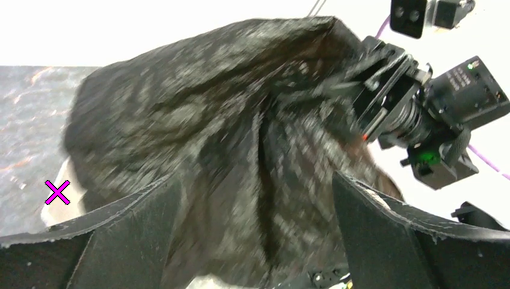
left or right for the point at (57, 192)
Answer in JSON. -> {"value": "left"}
